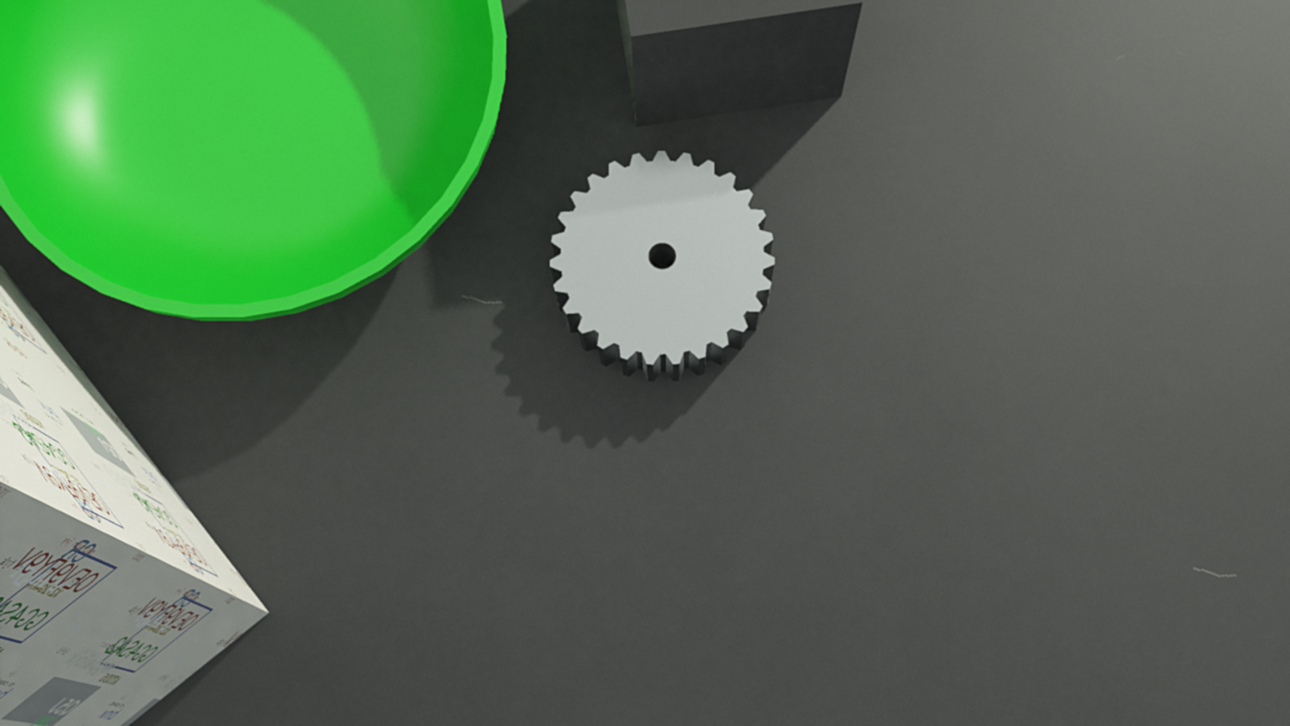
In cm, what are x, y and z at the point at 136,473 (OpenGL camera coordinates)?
(-11.2, -2.4, -37.8)

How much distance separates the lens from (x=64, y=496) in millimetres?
282

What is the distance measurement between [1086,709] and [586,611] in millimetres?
118

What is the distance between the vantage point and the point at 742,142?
0.43 meters

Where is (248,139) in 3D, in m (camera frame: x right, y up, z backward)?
(-0.100, 0.056, -0.434)

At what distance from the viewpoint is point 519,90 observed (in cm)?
44.0

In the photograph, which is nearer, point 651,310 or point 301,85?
point 651,310

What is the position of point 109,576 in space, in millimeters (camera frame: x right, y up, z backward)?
(-96, -38, -309)

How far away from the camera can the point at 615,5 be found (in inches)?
17.54

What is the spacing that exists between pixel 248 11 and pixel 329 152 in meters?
0.04

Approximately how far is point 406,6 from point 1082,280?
0.18 m

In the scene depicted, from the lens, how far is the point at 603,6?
446 mm

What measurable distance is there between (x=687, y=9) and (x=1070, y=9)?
0.12 metres

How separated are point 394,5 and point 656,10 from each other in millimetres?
85

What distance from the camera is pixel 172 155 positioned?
433 mm

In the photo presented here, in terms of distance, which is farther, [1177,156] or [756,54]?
[1177,156]

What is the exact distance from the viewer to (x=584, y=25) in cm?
44.4

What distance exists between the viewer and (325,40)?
1.444 ft

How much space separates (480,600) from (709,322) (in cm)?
8.5

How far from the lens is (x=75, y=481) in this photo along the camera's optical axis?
0.30 meters
